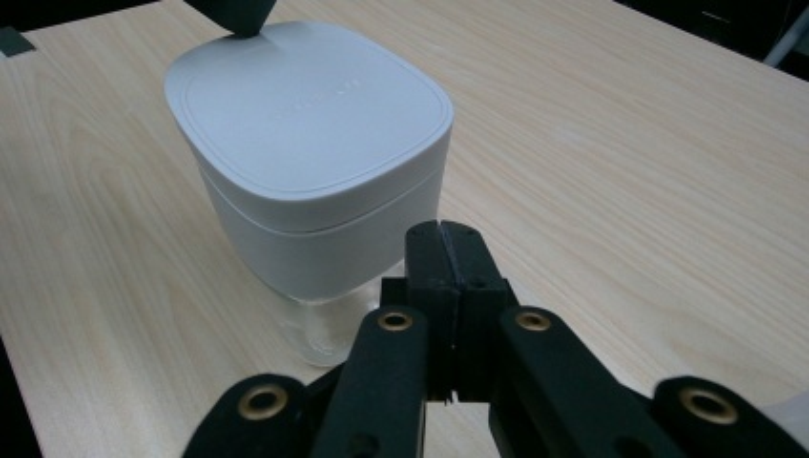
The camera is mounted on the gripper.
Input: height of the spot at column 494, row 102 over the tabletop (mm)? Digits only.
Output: 0
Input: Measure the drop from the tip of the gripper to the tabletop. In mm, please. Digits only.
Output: 99
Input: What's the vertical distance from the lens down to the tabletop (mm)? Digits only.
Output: 190
